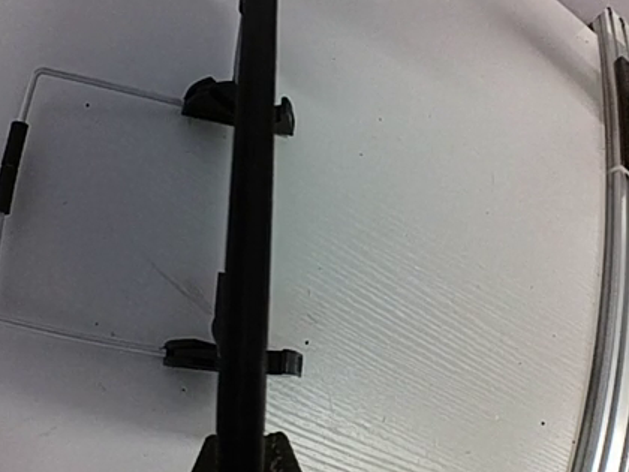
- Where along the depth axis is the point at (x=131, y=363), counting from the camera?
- roughly 25.2cm
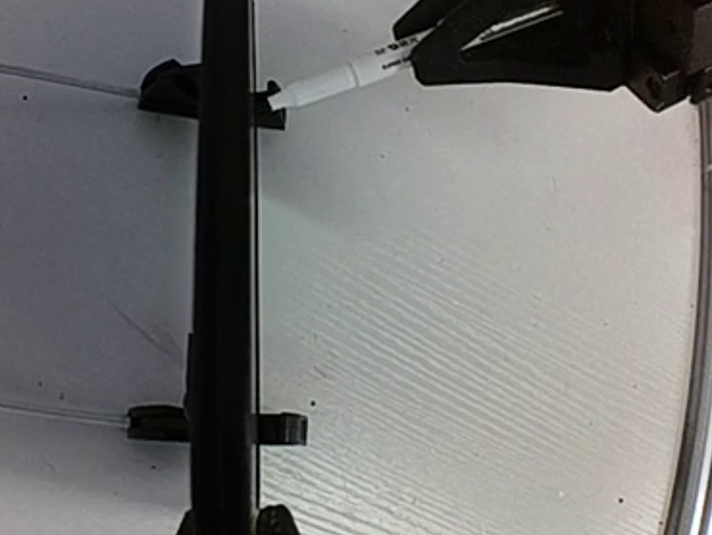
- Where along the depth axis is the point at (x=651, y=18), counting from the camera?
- roughly 19.6cm
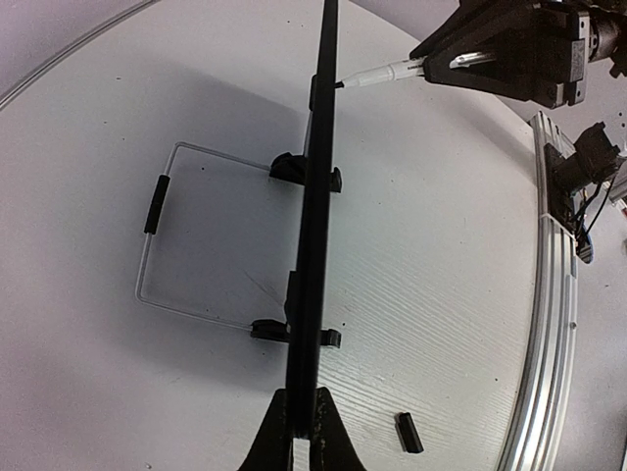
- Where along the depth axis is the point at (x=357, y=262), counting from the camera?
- roughly 32.0cm
